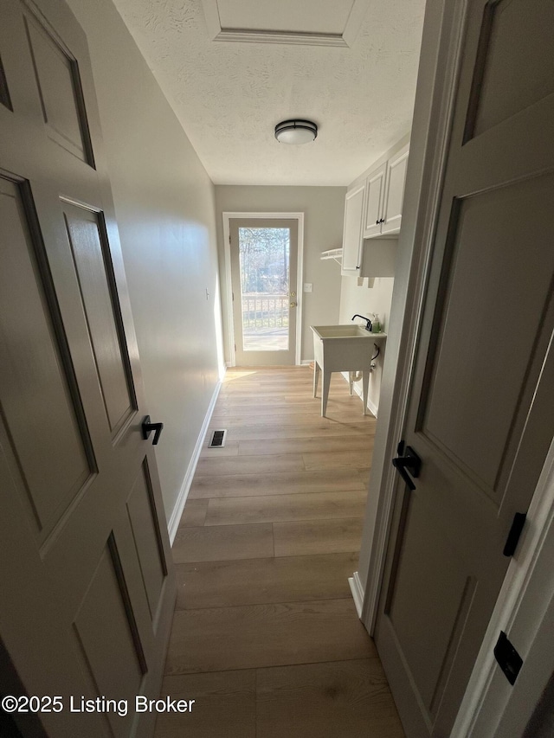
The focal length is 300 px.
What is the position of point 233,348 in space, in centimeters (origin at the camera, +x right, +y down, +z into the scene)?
(-65, -31, 446)

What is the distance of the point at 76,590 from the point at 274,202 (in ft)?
13.8

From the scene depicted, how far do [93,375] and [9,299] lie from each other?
28 cm

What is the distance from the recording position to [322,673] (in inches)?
47.0

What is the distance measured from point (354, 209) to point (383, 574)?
2.88 metres

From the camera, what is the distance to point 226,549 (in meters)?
1.70

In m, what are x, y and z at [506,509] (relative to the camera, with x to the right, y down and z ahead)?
(0.44, 0.27, 0.58)

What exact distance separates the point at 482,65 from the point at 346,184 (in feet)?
11.8

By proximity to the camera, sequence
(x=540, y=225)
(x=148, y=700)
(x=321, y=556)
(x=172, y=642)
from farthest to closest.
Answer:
(x=321, y=556) > (x=172, y=642) > (x=148, y=700) > (x=540, y=225)

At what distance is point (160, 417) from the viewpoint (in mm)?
1657

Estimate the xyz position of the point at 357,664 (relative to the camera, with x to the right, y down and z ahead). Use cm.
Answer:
(33, 120, 122)

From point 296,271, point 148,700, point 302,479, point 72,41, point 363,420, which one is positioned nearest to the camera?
point 72,41

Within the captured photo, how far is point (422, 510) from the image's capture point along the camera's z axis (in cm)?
90

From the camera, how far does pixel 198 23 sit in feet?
4.13

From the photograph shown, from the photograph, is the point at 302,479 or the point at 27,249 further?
the point at 302,479

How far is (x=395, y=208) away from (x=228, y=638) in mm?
2589

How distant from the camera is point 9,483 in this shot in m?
0.46

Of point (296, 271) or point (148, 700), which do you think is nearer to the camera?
point (148, 700)

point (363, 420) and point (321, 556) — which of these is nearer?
point (321, 556)

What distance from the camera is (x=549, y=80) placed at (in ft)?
1.63

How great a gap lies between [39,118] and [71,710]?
1144mm

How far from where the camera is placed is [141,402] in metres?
1.09

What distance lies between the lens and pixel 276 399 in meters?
3.52
